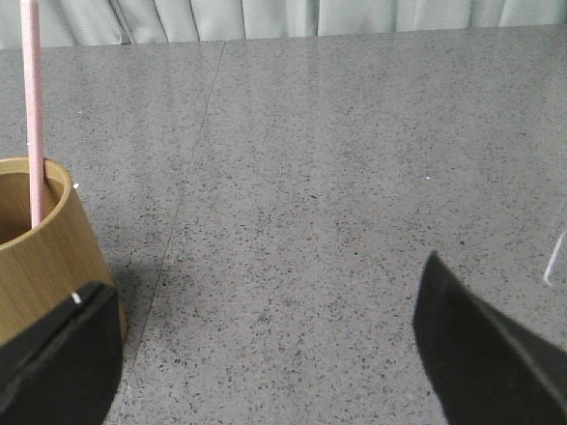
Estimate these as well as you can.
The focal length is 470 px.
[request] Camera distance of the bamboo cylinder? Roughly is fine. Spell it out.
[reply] Nine inches.
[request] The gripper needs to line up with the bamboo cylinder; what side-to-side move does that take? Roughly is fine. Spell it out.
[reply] Left by five inches.
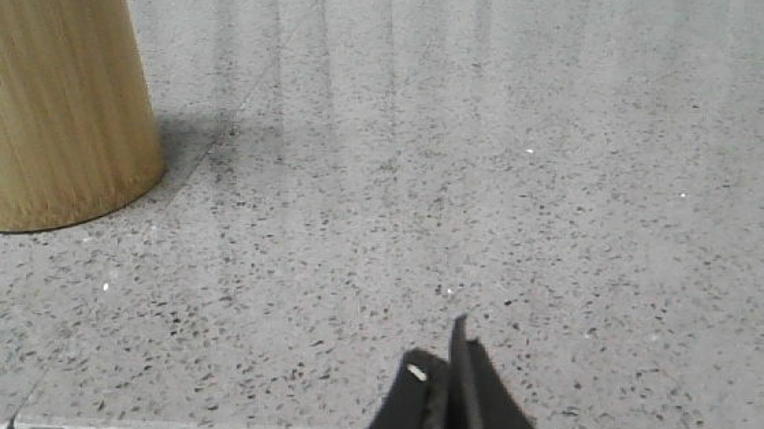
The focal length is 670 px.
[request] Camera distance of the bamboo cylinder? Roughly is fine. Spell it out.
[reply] Ten inches.
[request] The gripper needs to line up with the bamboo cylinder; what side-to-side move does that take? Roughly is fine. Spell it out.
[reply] Left by five inches.
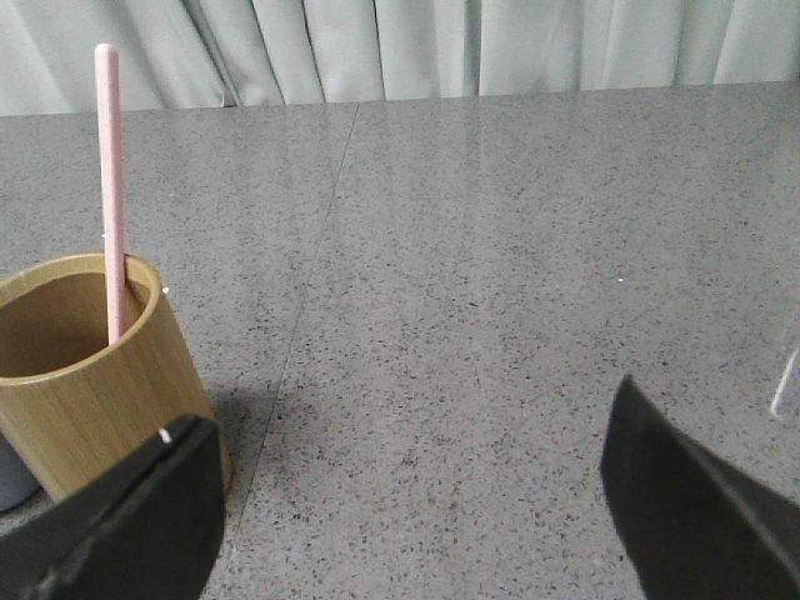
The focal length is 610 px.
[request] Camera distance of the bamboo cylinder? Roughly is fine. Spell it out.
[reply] Nine inches.
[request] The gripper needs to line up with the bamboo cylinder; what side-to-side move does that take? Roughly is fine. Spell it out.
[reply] Left by five inches.
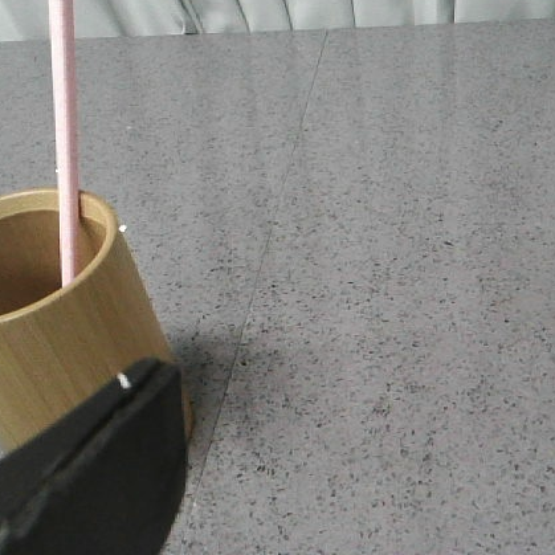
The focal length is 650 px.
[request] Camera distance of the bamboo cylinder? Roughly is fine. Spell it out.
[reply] Nine inches.
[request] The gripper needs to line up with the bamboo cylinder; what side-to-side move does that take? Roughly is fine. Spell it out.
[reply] Left by five inches.
